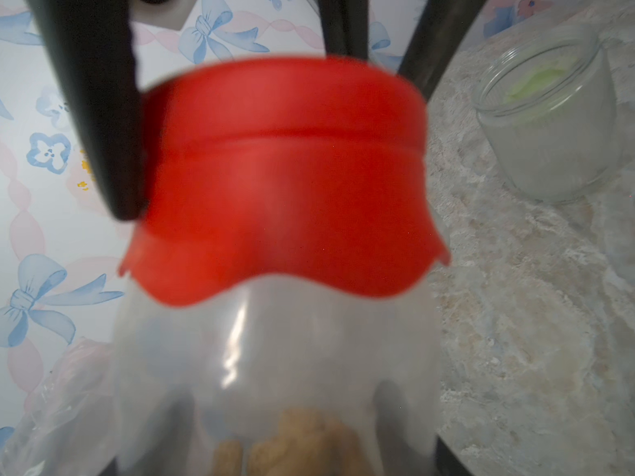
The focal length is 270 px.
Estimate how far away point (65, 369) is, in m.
0.155
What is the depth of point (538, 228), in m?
0.274
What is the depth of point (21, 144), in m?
0.429
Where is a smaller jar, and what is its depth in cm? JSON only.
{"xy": [544, 98], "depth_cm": 20.2}
